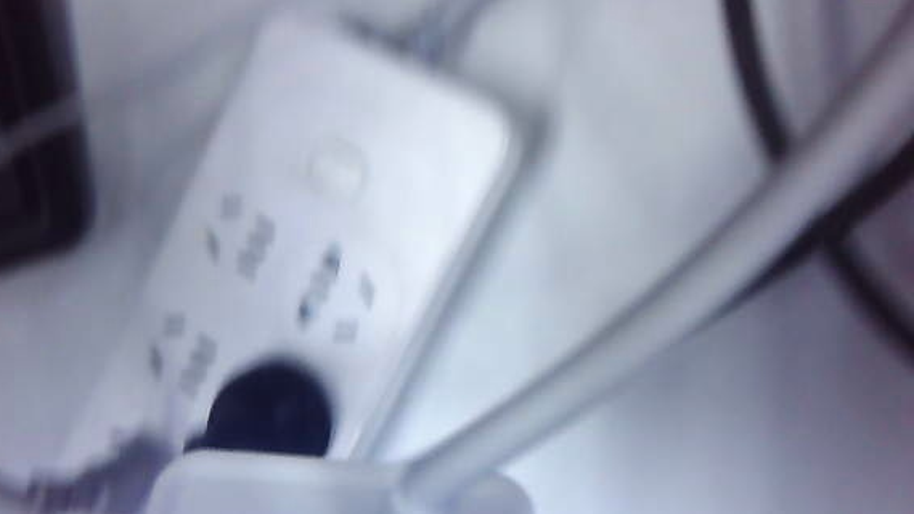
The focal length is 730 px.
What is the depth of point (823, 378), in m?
0.207
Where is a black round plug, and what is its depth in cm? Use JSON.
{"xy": [273, 408], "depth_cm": 21.6}
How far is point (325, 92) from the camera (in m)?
0.233
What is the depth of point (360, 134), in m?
0.229
